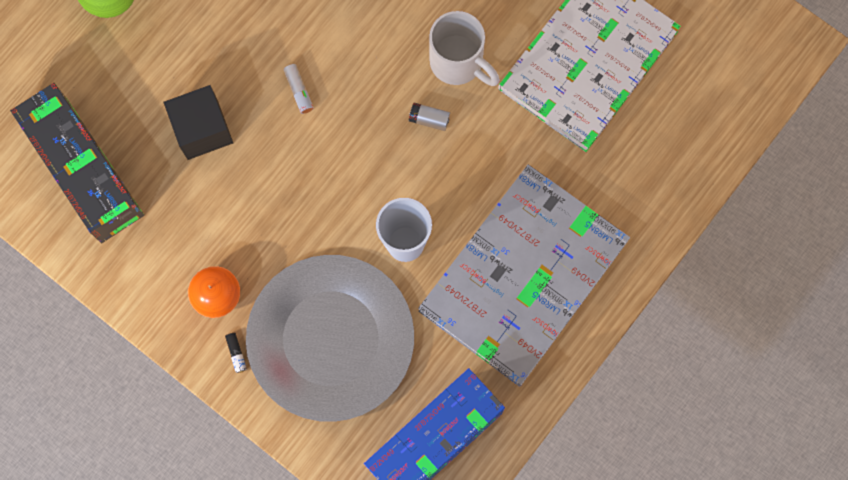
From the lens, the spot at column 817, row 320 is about 2.61 m away.
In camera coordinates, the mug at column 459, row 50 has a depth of 1.90 m.
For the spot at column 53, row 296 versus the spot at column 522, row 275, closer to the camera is the spot at column 522, row 275.
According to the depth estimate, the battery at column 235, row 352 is 1.80 m from the camera.
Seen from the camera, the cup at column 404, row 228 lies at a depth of 1.85 m.
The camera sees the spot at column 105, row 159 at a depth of 1.81 m.
